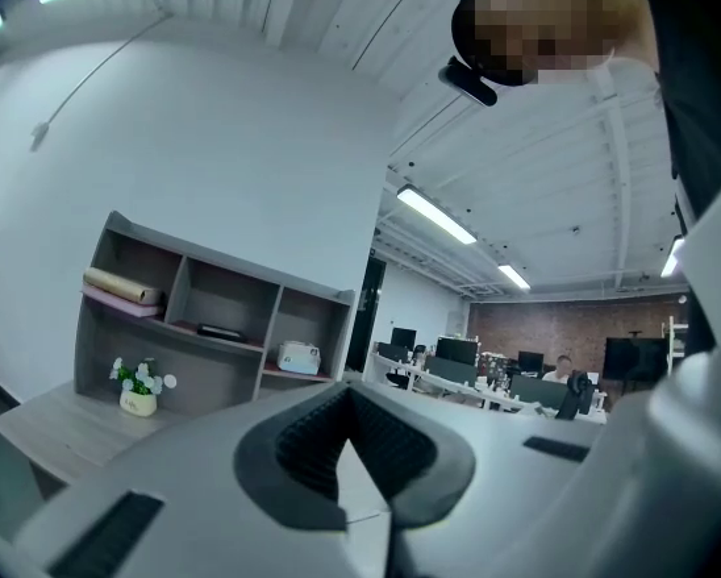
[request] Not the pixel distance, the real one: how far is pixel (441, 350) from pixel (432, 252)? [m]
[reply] 1.66 metres
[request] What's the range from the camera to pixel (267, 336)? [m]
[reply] 0.55 metres
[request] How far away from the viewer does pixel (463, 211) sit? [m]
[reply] 2.31 metres
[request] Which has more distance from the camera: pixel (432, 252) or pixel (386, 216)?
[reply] Pixel (432, 252)
